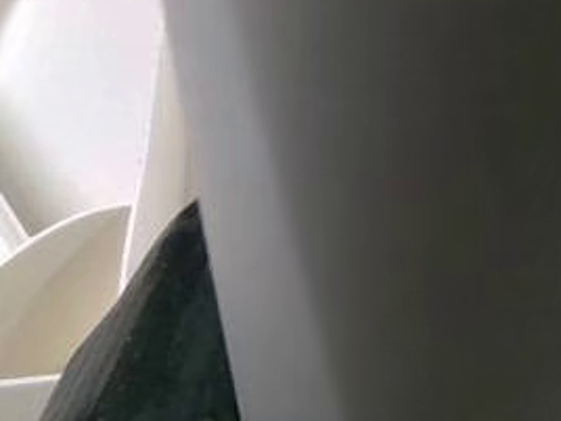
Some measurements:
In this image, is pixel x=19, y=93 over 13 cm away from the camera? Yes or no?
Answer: yes
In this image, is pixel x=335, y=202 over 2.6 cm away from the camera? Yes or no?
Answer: yes
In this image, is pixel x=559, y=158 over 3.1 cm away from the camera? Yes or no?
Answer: yes
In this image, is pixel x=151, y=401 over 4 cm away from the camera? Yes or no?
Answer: yes
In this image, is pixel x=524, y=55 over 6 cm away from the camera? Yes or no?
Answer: no
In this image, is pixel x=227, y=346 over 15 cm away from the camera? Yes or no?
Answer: no
